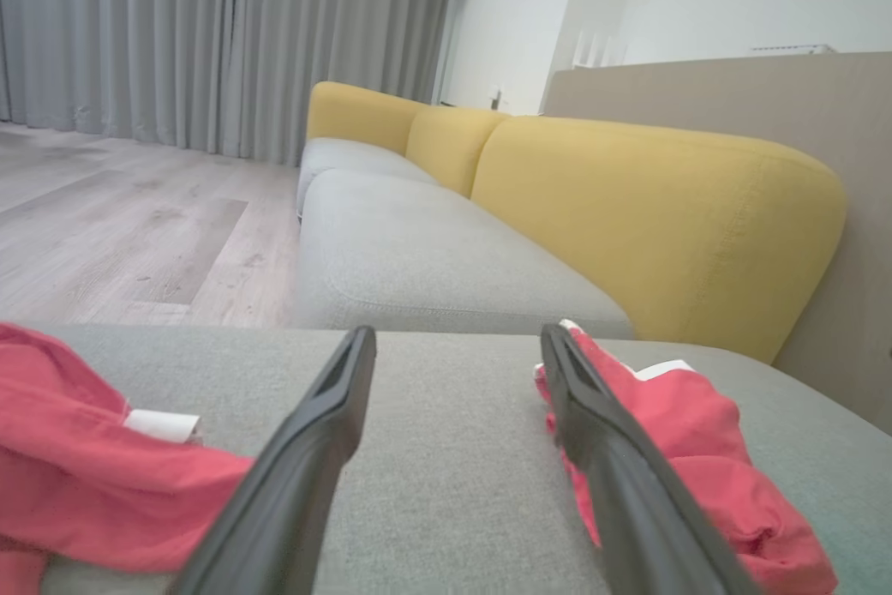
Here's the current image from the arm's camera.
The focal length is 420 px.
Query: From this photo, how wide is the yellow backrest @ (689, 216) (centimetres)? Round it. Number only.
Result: 41
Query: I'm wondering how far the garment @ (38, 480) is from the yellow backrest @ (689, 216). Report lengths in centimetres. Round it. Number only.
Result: 84
